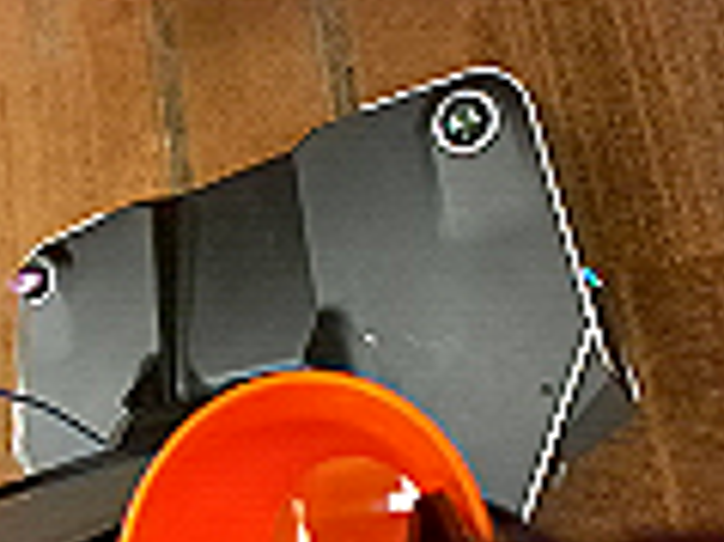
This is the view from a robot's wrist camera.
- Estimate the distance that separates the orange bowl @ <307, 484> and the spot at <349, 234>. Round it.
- approx. 13 in
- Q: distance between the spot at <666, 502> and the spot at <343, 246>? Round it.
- approx. 19 in
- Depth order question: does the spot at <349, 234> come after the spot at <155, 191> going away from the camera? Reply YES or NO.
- NO
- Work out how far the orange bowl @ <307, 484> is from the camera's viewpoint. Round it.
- approx. 7 in
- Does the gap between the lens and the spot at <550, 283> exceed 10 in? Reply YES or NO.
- YES
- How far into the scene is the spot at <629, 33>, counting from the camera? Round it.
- approx. 27 in
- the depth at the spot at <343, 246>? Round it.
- approx. 20 in
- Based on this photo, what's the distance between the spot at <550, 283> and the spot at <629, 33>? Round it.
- approx. 17 in
